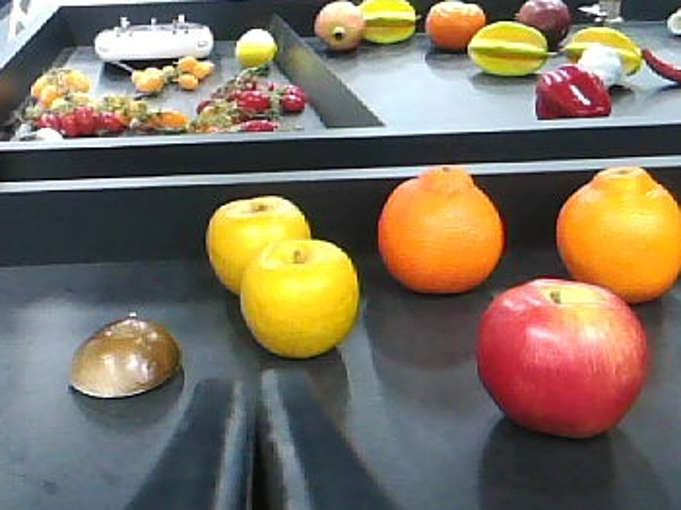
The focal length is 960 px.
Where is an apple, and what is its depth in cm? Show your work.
Location: (559, 342)
Edge pixels: (561, 280), (561, 435)
Span in pixels = 435 - 280 = 155 px
Real span ~ 9.1 cm
Depth = focal length * real span / span in pixels = 960 * 9.1 / 155 = 56.4 cm
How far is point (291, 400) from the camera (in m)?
0.117
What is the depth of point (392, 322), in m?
0.719
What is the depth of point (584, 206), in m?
0.724
